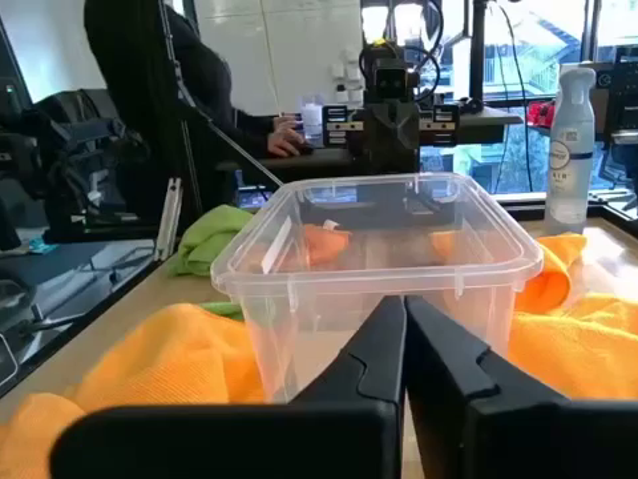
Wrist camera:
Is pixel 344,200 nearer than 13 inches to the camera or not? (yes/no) No.
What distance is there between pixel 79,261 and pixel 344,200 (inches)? 75.1
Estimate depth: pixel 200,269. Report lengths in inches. 24.6
